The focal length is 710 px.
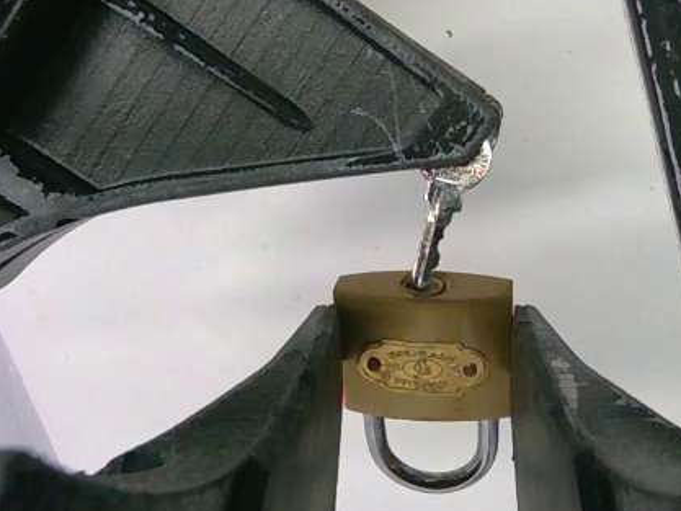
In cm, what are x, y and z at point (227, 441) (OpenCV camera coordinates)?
(-1.2, 2.1, 8.2)

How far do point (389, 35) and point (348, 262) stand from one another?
13.60 inches

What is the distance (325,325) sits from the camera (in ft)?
0.42

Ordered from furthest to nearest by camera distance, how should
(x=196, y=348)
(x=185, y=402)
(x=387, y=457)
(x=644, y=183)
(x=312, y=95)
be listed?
1. (x=185, y=402)
2. (x=196, y=348)
3. (x=644, y=183)
4. (x=387, y=457)
5. (x=312, y=95)

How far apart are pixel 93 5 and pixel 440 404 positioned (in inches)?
3.84

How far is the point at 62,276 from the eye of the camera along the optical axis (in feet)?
2.24

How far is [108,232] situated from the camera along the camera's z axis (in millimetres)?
617

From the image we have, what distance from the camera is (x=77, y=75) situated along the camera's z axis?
13.3cm

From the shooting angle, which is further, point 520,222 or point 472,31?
point 520,222

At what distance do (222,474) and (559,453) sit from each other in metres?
0.04

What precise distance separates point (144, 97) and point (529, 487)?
95 millimetres

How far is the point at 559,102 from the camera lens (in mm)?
346

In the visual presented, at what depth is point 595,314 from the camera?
0.38 m

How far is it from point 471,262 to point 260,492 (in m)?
0.35

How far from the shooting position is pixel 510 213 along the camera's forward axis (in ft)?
1.27

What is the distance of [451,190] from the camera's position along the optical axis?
141 millimetres

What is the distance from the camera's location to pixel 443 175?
13.9 centimetres

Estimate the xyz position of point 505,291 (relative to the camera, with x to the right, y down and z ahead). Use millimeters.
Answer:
(33, 7, 138)

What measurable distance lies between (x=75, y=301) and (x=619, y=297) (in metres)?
0.51

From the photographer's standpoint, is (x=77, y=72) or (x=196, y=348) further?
(x=196, y=348)

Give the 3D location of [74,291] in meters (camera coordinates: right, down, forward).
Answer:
(-0.237, 0.032, 0.681)

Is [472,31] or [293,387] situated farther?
[472,31]

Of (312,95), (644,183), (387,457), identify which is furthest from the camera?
(644,183)
